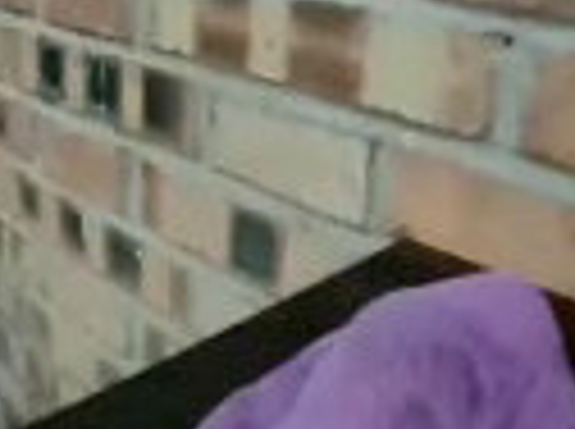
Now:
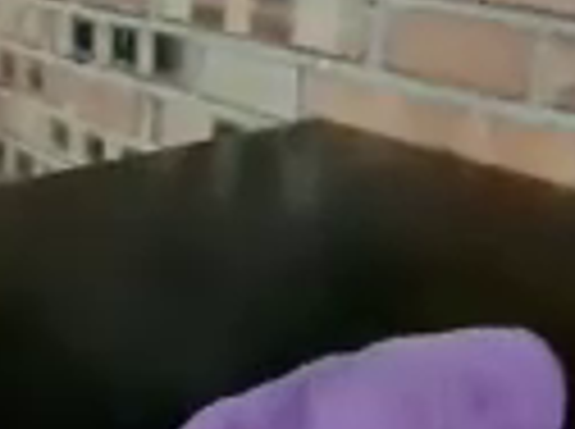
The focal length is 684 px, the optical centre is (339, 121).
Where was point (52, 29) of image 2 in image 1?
[14, 55]
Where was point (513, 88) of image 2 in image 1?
out of view
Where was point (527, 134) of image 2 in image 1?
out of view
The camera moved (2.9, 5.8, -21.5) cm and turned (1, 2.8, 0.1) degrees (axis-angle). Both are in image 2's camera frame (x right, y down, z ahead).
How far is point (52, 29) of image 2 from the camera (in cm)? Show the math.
Same point in image 1: (14, 55)
Lens distortion: too large to triangulate
Estimated depth: about 72.8 cm
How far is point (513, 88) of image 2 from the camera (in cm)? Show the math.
Same point in image 1: out of view, so can't triangulate
Estimated depth: about 44.4 cm
